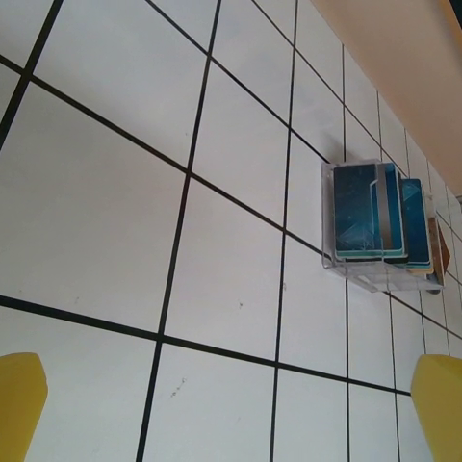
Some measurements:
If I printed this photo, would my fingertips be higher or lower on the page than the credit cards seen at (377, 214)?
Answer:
lower
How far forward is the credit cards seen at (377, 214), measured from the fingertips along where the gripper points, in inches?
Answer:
9.3 in
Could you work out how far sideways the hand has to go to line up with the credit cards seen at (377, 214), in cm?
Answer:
13.2 cm right
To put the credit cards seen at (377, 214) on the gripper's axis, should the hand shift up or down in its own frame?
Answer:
down
